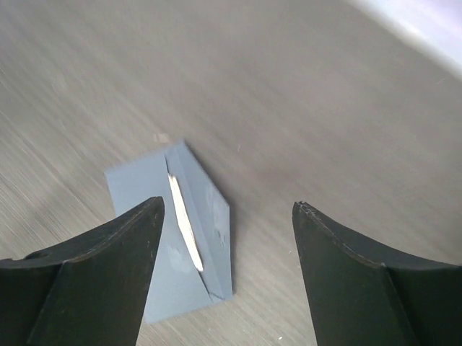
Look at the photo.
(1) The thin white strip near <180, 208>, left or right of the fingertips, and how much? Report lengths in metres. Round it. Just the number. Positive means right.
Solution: -0.07
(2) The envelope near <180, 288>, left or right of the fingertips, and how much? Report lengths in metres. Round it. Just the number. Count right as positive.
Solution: -0.07
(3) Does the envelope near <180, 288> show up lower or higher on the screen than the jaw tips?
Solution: lower
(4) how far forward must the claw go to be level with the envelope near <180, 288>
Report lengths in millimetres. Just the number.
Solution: 41
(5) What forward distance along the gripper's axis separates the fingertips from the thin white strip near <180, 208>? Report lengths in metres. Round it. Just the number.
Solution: 0.13
